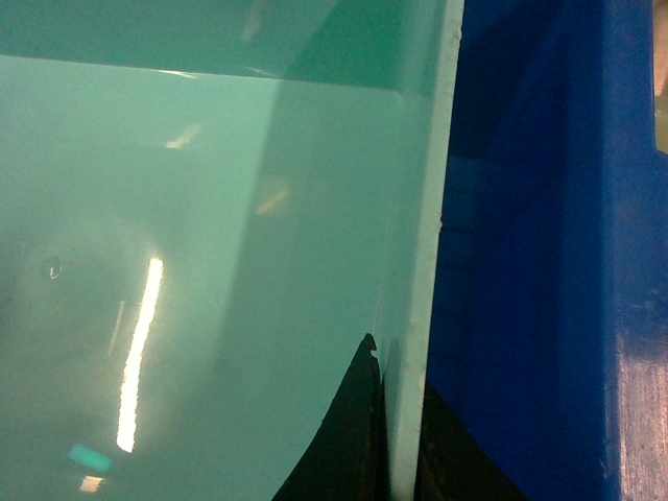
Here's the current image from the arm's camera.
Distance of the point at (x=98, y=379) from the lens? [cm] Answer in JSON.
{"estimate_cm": 17.1}
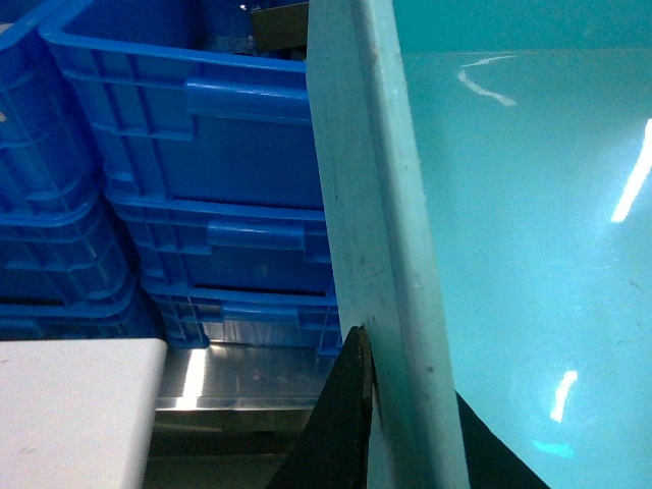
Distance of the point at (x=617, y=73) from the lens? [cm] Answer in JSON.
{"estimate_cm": 19.0}
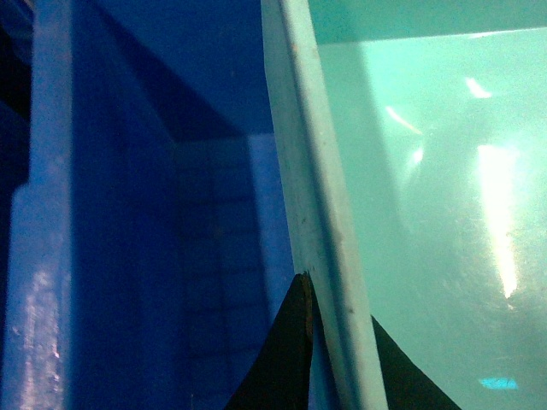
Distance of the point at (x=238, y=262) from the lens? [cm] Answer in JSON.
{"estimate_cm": 28.8}
